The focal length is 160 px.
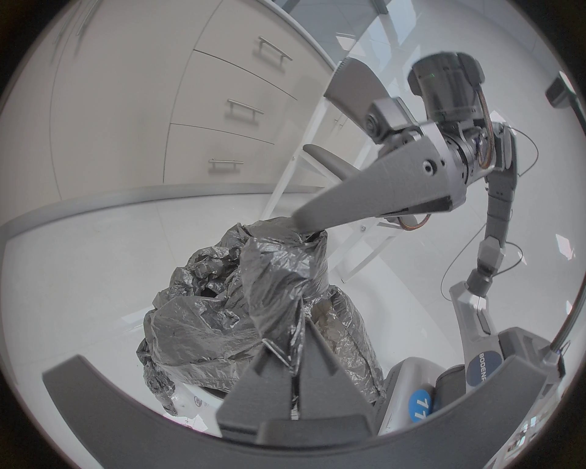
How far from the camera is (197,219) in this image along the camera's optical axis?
0.577 metres

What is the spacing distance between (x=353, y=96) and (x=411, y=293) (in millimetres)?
1437

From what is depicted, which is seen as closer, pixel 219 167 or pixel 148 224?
pixel 148 224

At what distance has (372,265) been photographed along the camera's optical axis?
1066 mm

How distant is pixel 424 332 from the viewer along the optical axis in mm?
810

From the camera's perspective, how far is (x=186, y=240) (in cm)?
49.0

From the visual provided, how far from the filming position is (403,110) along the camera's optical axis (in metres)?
0.089

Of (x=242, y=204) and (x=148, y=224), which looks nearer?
(x=148, y=224)

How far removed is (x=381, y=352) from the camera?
22.22 inches

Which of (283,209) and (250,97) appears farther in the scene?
(283,209)

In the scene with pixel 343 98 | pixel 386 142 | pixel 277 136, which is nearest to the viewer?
pixel 386 142

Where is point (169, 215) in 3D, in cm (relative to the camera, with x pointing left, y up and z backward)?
(47.8, 7.5, -51.2)

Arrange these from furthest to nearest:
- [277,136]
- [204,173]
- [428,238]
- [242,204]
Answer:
[428,238] → [242,204] → [277,136] → [204,173]

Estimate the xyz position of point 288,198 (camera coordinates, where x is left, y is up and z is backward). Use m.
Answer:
(0.029, 0.258, -1.109)

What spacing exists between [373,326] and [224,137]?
104.0cm

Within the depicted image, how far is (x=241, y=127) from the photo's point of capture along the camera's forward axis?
50.3 cm

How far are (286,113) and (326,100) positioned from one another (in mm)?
229

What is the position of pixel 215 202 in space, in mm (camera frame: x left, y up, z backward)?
(371, 158, -704)

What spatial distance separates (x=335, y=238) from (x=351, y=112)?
0.767m

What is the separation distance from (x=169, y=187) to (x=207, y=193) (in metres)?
0.192

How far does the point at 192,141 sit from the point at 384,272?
1.376 metres

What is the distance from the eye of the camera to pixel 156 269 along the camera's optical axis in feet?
1.208

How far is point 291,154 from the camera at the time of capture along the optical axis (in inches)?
31.50
